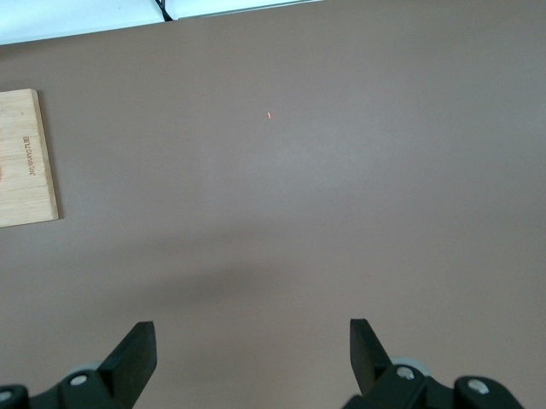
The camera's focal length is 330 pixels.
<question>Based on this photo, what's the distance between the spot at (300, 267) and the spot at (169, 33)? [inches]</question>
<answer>19.3 inches</answer>
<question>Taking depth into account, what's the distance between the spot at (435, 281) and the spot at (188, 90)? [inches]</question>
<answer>22.8 inches</answer>
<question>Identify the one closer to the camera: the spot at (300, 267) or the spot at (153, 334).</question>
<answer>the spot at (153, 334)</answer>
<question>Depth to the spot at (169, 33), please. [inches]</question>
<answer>23.3 inches</answer>
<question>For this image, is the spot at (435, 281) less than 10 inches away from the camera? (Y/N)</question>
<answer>N</answer>
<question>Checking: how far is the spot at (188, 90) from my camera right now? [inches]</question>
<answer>23.5 inches</answer>
